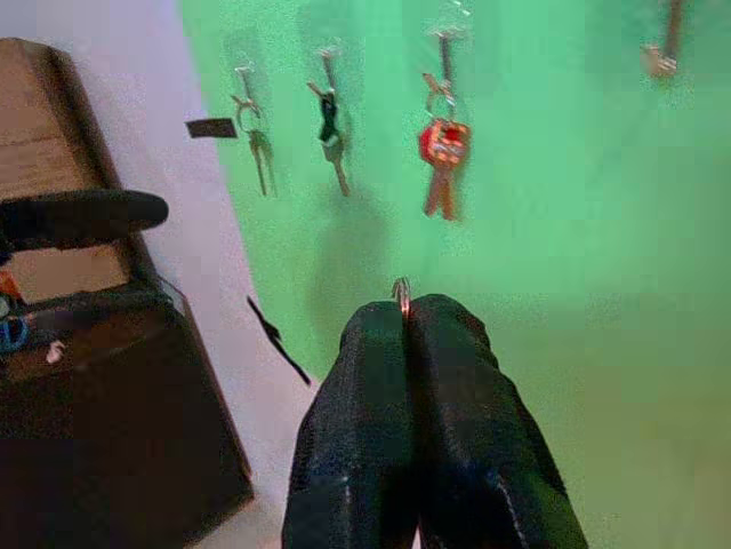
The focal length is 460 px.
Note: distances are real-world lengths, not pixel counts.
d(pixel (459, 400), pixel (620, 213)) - 0.135 metres.
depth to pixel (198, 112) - 0.412 metres.
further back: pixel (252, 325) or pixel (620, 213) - Pixel (252, 325).
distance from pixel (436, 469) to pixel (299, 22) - 0.261 metres.
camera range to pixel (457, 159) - 0.210 metres.
